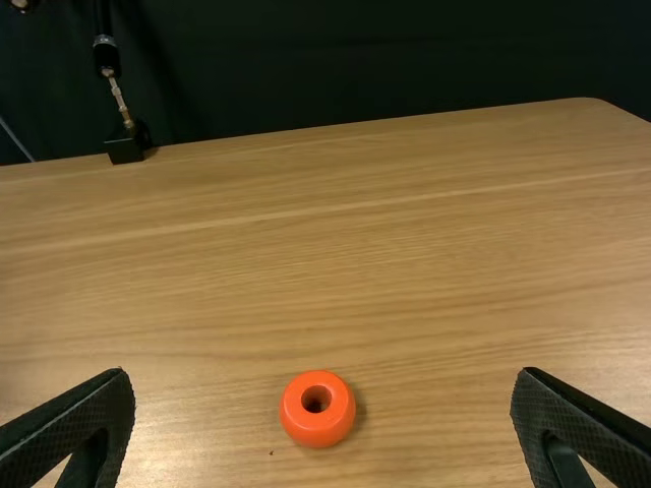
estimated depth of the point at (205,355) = 28.0 cm
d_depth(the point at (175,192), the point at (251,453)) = 25.4 cm
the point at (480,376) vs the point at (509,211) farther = the point at (509,211)
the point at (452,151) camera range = 49.1 cm
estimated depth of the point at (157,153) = 57.6 cm
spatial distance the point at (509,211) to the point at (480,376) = 19.6 cm
